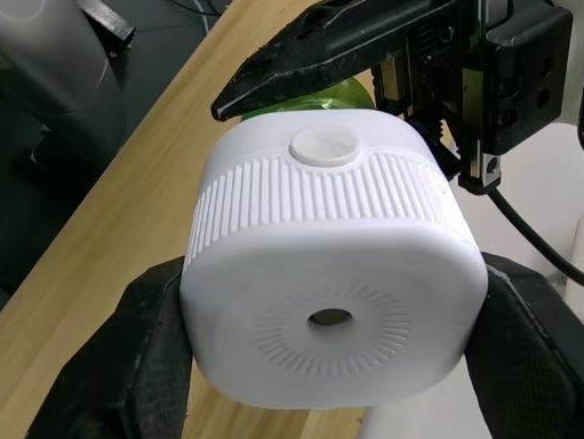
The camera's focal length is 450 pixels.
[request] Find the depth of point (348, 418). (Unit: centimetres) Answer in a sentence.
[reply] I'd estimate 38.6cm.
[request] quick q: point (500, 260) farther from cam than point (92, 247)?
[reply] no
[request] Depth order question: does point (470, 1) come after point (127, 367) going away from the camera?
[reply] yes
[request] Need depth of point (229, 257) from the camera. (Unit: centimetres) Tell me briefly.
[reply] Approximately 7.4cm.
